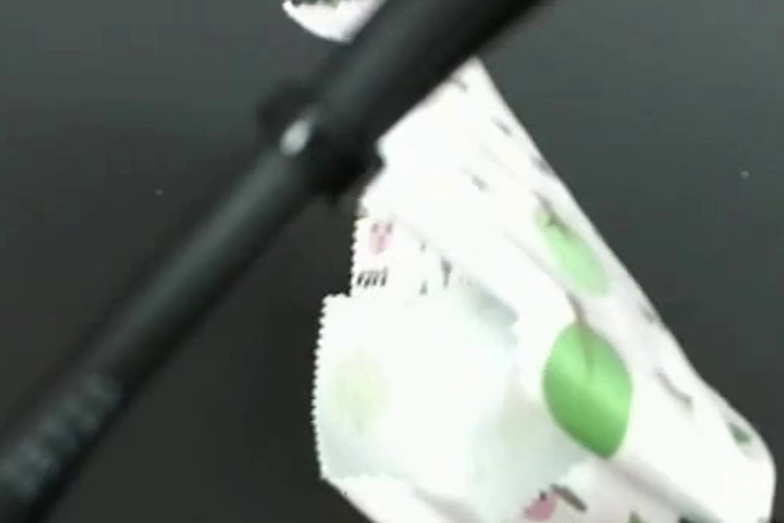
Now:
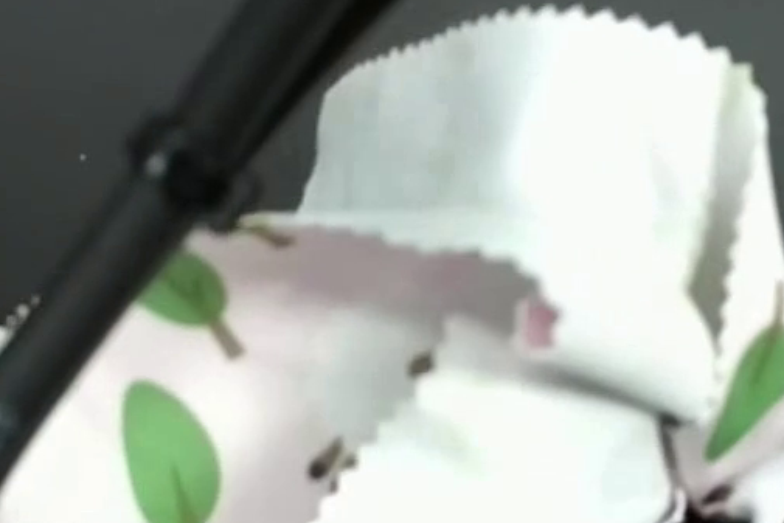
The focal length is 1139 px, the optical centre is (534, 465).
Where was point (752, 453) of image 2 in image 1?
moved
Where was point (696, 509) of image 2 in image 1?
moved
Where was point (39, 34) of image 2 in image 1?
[717, 77]
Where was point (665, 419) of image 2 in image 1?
moved
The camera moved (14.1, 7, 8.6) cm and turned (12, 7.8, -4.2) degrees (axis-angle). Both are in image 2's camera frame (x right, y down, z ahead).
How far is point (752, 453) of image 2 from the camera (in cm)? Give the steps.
In image 1: it moved, so can't triangulate
Estimated depth ≈ 14.1 cm
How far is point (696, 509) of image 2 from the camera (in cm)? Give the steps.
In image 1: it moved, so can't triangulate
Estimated depth ≈ 14.7 cm
